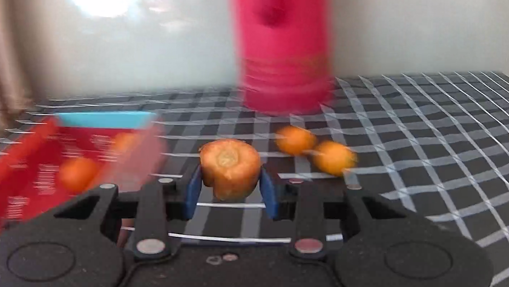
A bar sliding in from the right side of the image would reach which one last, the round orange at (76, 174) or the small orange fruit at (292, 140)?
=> The round orange.
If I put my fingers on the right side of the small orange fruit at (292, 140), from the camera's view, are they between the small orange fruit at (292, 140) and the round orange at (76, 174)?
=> No.
